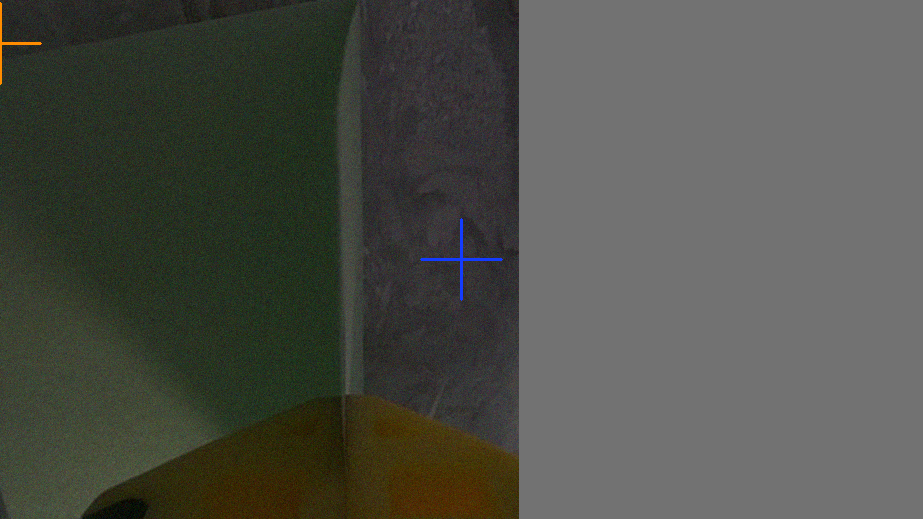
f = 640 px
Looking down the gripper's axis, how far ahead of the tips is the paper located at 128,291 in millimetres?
21 mm.

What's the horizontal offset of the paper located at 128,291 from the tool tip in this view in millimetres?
36 mm to the left.

